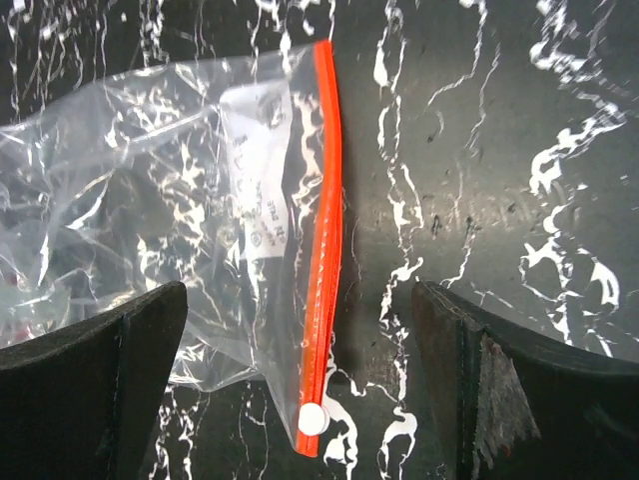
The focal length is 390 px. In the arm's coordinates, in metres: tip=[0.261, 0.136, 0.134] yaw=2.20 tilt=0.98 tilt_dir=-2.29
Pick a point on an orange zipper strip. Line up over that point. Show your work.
Orange zipper strip: pixel (326, 244)
Spot straight below the gripper: (360, 280)
Offset right in the image ~ -0.013 m
Offset up in the image ~ 0.022 m
Image right, in the arm's axes = (cos(yaw), sin(yaw)) = (cos(2.20), sin(2.20)) = (-0.589, 0.808)
Image up, in the arm's axes = (-sin(yaw), cos(yaw)) = (-0.808, -0.589)
Move = offset right * image right + offset up * image up = -0.013 * (-0.589, 0.808) + 0.022 * (-0.808, -0.589) = (-0.010, -0.023) m
New position = tip + move = (0.261, 0.136) + (-0.010, -0.023) = (0.251, 0.113) m
Length of the move = sqrt((-0.010)**2 + (-0.023)**2) = 0.025 m
Lined up already (within 0.02 m)? 0.025 >= 0.02, so no
